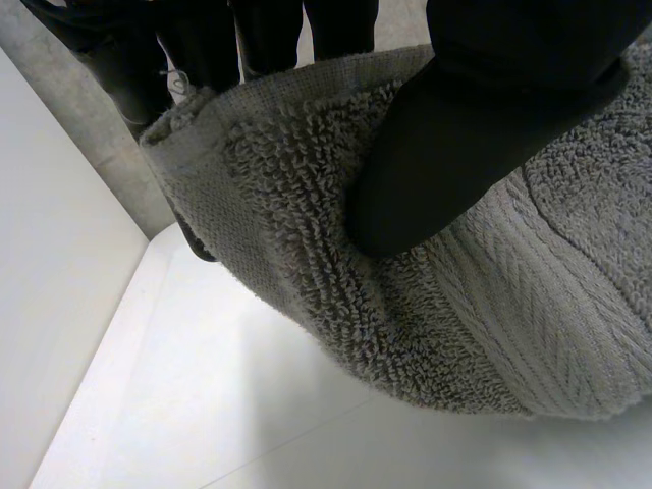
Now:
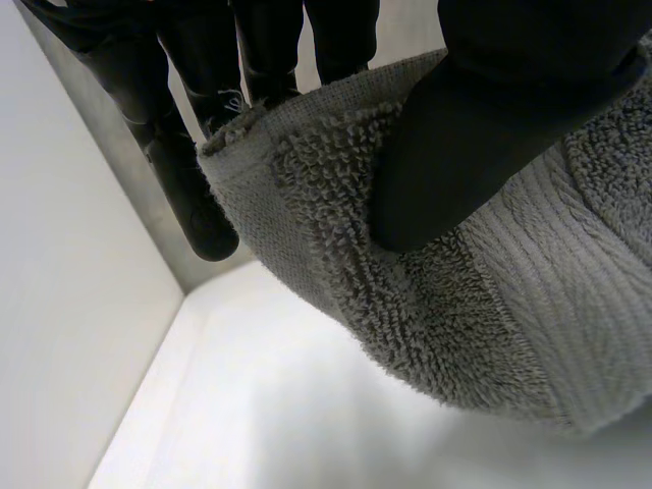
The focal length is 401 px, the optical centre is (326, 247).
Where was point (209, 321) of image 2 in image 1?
[174, 262]
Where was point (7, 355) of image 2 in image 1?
out of view
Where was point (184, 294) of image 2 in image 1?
[148, 239]
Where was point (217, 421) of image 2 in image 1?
[186, 357]
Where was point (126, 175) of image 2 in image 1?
[65, 111]
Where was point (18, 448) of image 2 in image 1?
out of view
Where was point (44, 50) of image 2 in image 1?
out of view
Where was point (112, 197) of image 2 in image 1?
[50, 135]
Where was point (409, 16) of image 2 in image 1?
out of view
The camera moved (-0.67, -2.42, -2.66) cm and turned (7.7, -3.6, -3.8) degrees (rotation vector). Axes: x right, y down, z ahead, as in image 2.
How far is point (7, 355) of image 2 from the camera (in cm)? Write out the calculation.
Same point in image 1: out of view, so can't triangulate
Estimated depth ≈ 31.8 cm
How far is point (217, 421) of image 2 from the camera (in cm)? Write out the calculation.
Same point in image 1: (186, 357)
Lens distortion: small
With the camera's turn undone = (186, 357) rotated by (-7.7, 3.6, 3.8) degrees = (199, 405)
Shift in x = 199 - 217 = -18 px
Pixels from centre = 199 - 326 = -127 px
Depth = (focal length × move right - pixels from centre × move ahead) / shift = (401 × (-0.67) - (-127) × (-2.66)) / (-18) = (-268.67 - 337.82) / (-18) = -606.49 / (-18) = 33.7 cm
